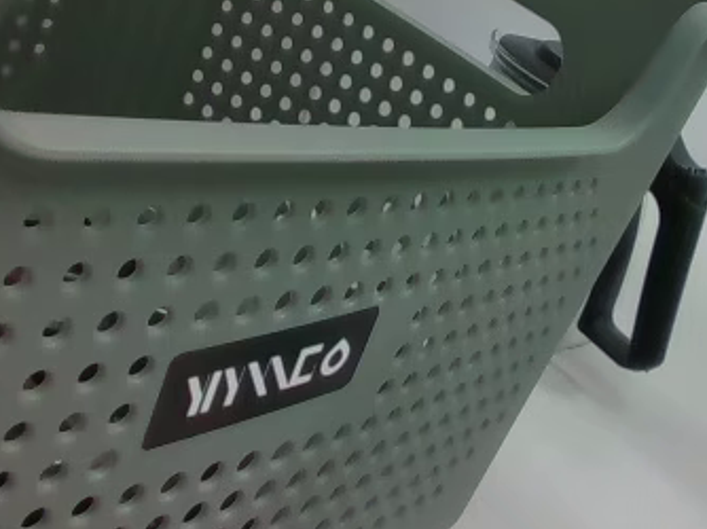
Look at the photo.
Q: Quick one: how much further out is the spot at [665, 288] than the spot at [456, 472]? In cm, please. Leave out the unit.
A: 15.7
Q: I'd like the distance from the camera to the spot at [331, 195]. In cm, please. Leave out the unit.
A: 24.0
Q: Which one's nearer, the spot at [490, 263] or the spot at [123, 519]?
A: spot at [123, 519]
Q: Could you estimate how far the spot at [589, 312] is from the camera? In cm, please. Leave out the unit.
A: 56.1
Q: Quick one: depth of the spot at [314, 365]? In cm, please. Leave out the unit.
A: 27.1
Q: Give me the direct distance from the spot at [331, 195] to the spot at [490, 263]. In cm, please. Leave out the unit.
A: 7.8
